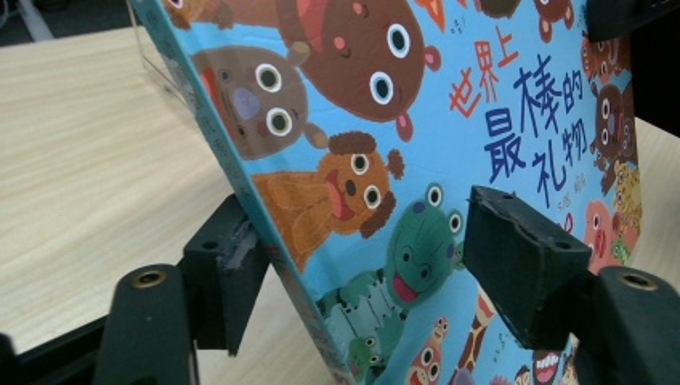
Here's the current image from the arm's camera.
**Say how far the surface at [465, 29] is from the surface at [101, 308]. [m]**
0.216 m.

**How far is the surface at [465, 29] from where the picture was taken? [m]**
0.104 m.

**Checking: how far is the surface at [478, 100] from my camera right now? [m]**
0.111 m.

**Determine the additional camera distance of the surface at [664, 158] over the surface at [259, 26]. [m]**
0.311 m.

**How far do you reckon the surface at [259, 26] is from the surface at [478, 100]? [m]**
0.074 m.

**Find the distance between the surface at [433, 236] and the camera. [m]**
0.097 m.

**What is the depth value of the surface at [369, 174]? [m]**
0.083 m.

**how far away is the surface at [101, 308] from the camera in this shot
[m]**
0.186 m.

